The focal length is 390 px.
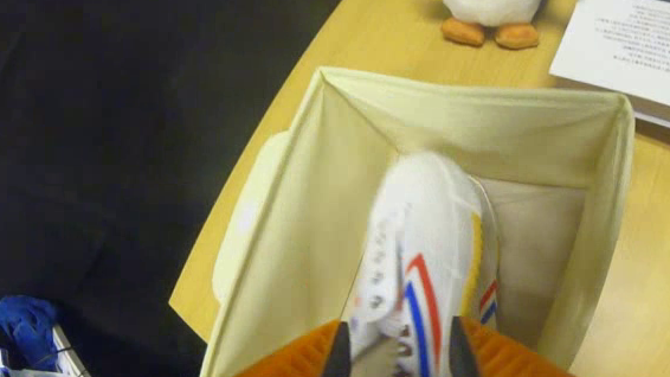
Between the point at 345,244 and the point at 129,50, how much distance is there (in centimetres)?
65.7

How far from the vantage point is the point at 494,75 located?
0.38 meters

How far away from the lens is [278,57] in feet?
3.06

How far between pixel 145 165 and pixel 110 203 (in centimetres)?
12.9

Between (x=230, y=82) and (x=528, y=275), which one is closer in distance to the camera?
(x=528, y=275)

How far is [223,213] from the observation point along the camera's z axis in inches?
20.53

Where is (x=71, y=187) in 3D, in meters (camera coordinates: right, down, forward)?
(-0.572, 0.007, 0.697)

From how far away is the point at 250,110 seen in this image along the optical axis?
95.0 cm

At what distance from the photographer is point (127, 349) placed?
0.94 metres

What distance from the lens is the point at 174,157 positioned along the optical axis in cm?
86.1

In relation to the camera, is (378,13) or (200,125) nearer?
(378,13)

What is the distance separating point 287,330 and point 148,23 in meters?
0.72

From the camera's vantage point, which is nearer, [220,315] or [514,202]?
[220,315]

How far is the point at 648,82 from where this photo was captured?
21.8 cm

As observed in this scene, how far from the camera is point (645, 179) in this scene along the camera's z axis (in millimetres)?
266

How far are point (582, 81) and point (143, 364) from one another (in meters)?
1.34

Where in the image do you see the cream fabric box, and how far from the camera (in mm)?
(339, 203), 310 mm

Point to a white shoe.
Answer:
[418,286]

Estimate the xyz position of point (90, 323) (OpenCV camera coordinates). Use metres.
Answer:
(-0.669, 0.410, 0.828)
